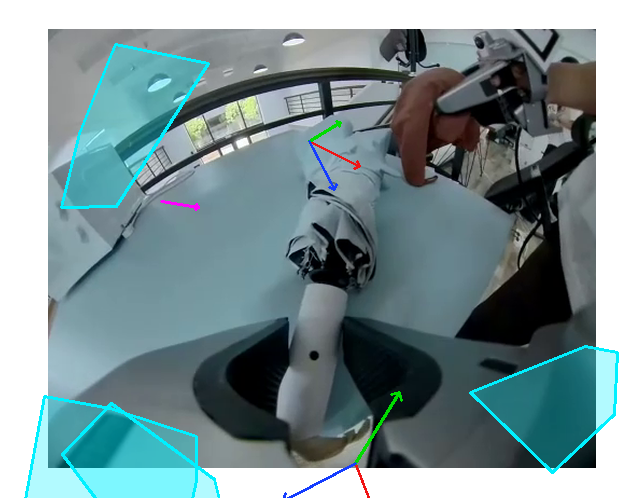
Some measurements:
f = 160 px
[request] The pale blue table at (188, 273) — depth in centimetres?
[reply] ~16.5 cm
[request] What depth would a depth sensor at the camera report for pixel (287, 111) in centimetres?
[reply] ~453.9 cm
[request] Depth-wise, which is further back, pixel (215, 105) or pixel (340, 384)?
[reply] pixel (215, 105)
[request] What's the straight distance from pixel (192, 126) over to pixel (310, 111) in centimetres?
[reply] ~602.0 cm
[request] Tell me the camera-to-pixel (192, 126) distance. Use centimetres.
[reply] ~358.6 cm
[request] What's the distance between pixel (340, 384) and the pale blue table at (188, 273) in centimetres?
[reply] ~20.1 cm
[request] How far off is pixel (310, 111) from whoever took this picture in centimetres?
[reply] ~72.2 cm
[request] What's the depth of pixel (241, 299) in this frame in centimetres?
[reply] ~14.0 cm
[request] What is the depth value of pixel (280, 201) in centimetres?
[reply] ~23.6 cm
